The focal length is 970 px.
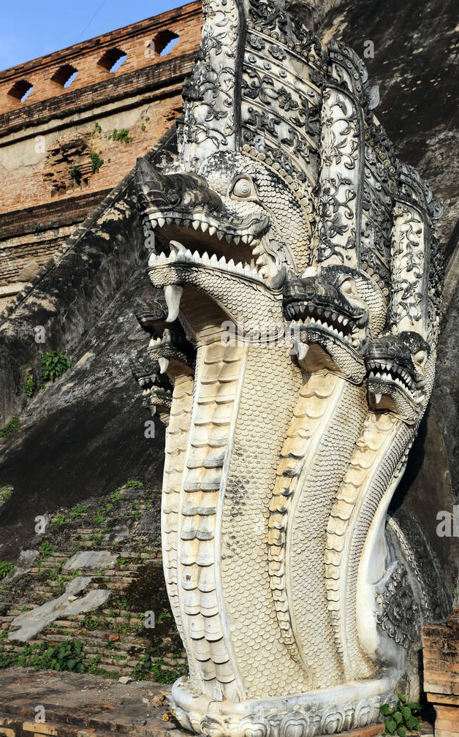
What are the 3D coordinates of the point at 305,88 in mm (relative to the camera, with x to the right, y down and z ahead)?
(311, -1141, 3925)

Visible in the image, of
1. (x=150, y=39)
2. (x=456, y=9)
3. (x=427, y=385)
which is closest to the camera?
(x=427, y=385)

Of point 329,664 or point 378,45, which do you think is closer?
point 329,664

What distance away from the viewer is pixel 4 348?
25.4 feet

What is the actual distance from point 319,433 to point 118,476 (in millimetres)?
2705

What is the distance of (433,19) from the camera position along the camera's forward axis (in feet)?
30.0

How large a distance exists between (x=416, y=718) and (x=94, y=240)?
225 inches

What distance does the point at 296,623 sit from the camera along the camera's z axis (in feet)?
11.9

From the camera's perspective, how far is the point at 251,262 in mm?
3552

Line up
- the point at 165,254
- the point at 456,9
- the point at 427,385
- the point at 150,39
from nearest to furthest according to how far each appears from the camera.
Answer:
the point at 165,254, the point at 427,385, the point at 456,9, the point at 150,39

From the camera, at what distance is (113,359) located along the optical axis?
7.49 m

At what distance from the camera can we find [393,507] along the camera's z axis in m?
4.30

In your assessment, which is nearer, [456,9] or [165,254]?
[165,254]

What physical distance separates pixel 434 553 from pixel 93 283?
4.81 meters

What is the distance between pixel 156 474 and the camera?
595cm

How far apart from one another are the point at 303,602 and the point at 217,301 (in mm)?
1193

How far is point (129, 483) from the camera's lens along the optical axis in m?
5.99

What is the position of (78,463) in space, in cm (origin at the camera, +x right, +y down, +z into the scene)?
(-101, 63, 648)

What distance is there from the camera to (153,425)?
6284mm

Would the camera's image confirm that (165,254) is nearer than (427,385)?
Yes

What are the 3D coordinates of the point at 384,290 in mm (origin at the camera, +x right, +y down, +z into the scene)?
(646, -325, 4017)

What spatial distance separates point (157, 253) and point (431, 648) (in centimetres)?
175

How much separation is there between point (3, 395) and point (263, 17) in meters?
4.61
